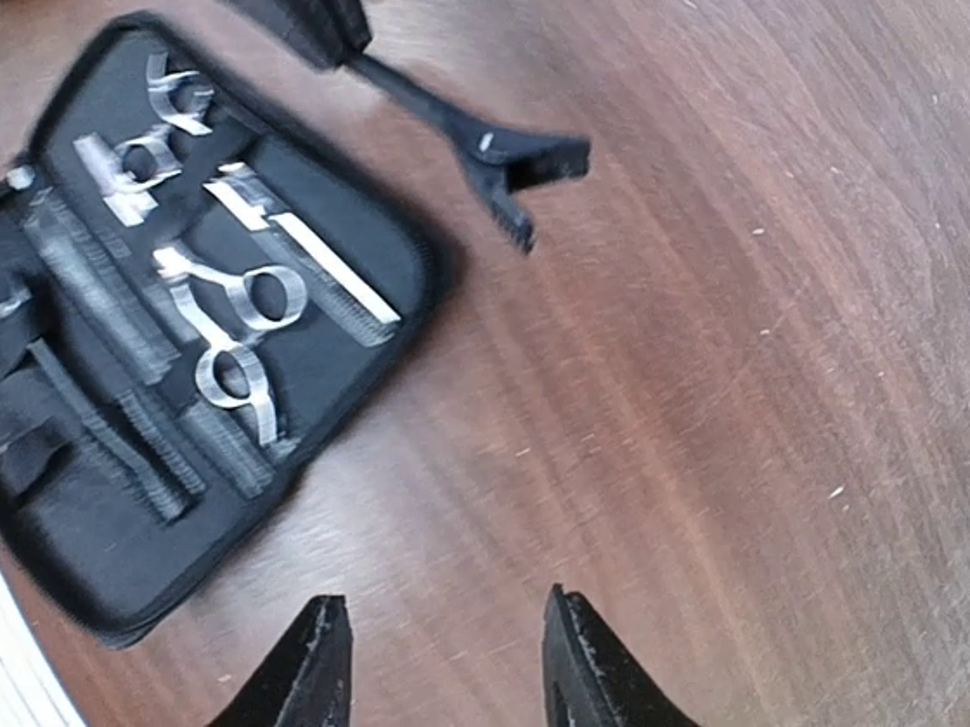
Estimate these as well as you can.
<question>With the wrist camera held in place, toward which side should the black pouch be moved to centre it horizontally in the image? Return JSON.</question>
<answer>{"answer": "right"}</answer>
<question>Would the gripper fingertips undershoot the scissors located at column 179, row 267 given a forward move of 32cm? Return JSON.</question>
<answer>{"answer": false}</answer>
<question>Tell me if the gripper is on the right or left side of the scissors as shown in the photo. Return JSON.</question>
<answer>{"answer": "right"}</answer>
<question>Is the gripper's fingertip position past the black pouch after moving 20cm forward? Return JSON.</question>
<answer>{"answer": true}</answer>
